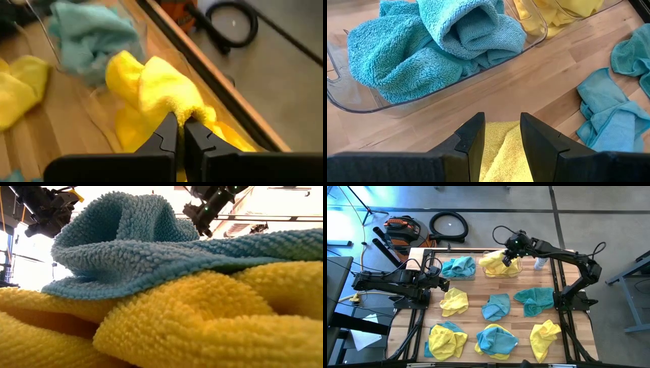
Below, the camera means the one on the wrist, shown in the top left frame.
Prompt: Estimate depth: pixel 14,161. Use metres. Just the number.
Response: 0.307

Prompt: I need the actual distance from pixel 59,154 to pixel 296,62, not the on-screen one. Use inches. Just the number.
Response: 68.9

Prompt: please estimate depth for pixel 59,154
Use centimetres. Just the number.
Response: 31.0

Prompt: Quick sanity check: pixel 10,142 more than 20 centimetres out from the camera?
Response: yes

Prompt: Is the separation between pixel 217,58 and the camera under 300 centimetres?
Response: yes

